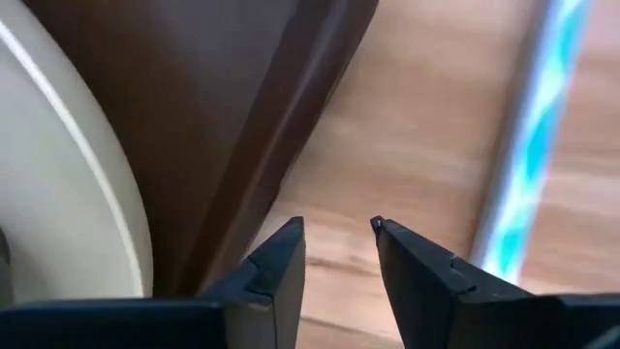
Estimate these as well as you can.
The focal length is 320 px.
distance camera the shiny strip near column 528, row 145
The camera is 4.0 inches from the shiny strip near column 528, row 145.
From this vantage point, how far off is the spot at column 356, row 116?
Roughly 4.3 inches from the viewpoint.
Need depth of the spot at column 548, row 174 from the camera.
Estimated at 4.2 inches.
I'd like to know the distance between the spot at column 263, row 79 and the shiny strip near column 528, row 145.
The distance is about 3.5 inches.
How far away does the spot at column 263, row 79 sit from the point where this was shot?
Somewhere near 4.1 inches.
In this picture, how far from the camera is the spot at column 423, row 150?
Maybe 4.4 inches.
Give an estimate of the distance between the spot at column 548, row 174 and the spot at column 423, row 150.
I'd say 1.7 inches.
is the spot at column 352, row 40 closer than 7 inches to the camera
Yep.
